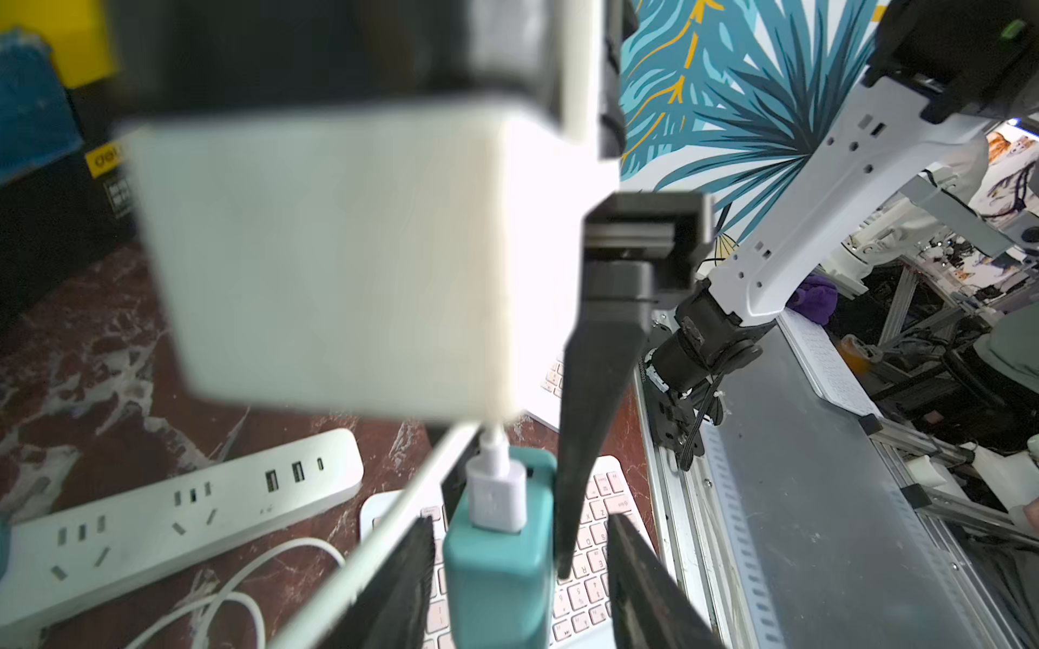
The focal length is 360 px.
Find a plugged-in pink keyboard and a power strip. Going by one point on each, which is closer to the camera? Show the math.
Plugged-in pink keyboard: pixel (582, 627), depth ≈ 26.8 cm
Power strip: pixel (88, 553), depth ≈ 17.5 cm
Compare the depths: 17.5 < 26.8
Answer: power strip
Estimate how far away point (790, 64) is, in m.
0.51
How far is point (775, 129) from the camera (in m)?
0.57
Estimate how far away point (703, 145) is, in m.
0.59
